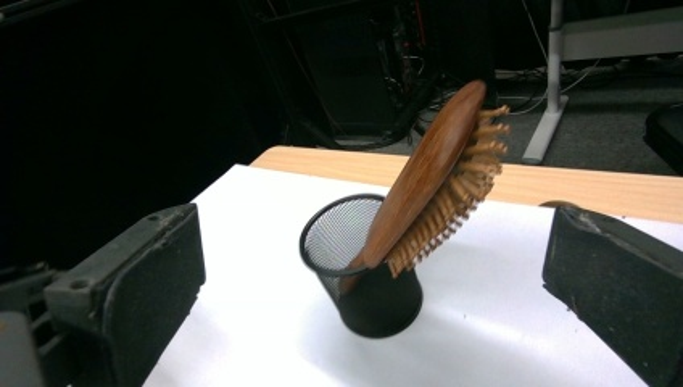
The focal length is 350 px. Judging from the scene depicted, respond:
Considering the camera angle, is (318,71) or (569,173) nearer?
(569,173)

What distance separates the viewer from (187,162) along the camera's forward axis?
143.3 cm

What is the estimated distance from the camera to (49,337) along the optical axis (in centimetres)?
5.6

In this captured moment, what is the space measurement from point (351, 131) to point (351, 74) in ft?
1.047

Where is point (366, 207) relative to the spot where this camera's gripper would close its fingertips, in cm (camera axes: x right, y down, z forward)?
(1.4, 0.6, 20.3)

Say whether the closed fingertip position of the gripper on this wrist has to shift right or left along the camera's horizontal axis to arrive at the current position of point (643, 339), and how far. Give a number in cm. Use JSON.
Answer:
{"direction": "right", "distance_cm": 4.9}

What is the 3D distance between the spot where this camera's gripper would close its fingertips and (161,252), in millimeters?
61

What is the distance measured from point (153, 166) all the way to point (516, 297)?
4.356 feet

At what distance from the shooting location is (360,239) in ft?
1.068

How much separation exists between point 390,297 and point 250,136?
1.519 m

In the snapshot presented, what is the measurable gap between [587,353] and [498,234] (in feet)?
0.424

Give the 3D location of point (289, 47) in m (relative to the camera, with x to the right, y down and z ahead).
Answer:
(-0.223, -0.626, 1.507)

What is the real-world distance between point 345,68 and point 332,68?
6.3cm

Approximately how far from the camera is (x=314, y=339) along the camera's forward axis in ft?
1.086

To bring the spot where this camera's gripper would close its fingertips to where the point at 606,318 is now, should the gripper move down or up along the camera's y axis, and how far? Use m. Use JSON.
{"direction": "down", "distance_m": 0.020}

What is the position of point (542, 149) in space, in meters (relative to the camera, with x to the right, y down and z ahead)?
(0.792, -0.171, 1.370)

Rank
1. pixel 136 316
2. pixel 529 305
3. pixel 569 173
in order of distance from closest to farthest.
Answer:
pixel 136 316 → pixel 529 305 → pixel 569 173

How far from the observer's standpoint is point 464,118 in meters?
0.161

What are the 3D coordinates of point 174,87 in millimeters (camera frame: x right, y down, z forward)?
(-628, -396, 1317)

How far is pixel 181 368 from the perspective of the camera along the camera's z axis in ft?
1.156

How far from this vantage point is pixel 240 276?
431 millimetres

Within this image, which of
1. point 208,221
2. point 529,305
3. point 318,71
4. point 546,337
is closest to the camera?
point 546,337

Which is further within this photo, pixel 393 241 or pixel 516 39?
pixel 516 39

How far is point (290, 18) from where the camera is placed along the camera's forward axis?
1.296 metres

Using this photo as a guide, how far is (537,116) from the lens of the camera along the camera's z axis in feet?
5.286

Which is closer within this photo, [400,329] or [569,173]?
[400,329]

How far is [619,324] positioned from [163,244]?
3.75 inches
